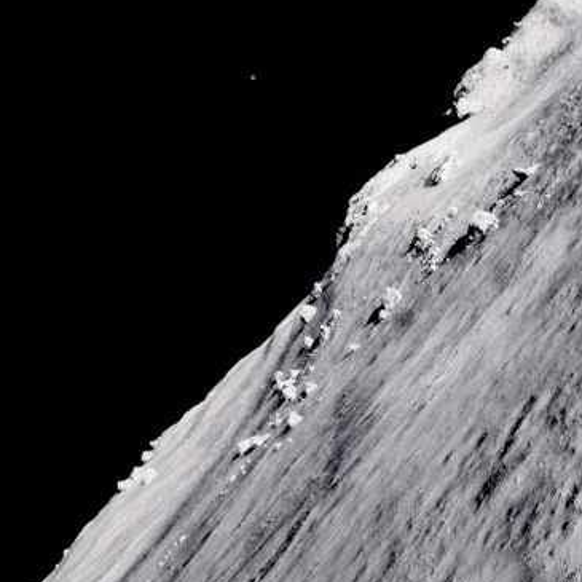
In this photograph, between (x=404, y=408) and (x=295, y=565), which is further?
(x=404, y=408)

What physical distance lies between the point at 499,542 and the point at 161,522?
71.5 metres

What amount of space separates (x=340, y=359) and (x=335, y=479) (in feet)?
91.0

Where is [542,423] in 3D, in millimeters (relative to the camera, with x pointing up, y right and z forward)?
(-2518, 4745, 10604)

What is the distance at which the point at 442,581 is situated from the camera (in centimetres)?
891

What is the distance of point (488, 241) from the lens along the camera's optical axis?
3288 cm

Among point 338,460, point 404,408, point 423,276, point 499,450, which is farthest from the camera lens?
point 423,276

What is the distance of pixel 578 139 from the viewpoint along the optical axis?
35.0 metres

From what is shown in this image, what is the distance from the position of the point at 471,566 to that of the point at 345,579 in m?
4.06

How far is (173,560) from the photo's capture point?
3393 centimetres

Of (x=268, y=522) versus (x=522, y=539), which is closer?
(x=522, y=539)

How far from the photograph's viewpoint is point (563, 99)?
56525 millimetres

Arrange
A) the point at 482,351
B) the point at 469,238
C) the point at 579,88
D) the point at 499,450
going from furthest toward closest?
the point at 579,88, the point at 469,238, the point at 482,351, the point at 499,450

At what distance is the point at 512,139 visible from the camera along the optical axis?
2583 inches

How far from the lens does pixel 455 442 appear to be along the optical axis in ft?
43.3

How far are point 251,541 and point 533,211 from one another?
21.7 m

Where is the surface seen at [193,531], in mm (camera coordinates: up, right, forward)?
(-17204, -7136, 36634)

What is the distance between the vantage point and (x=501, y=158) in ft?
193

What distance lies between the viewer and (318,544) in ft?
48.7

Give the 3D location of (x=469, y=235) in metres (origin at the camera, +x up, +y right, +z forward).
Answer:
(4.13, 12.70, 38.90)

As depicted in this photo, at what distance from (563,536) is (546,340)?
7427mm

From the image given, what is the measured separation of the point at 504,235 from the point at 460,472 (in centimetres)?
2144

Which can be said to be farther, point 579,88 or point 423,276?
point 579,88
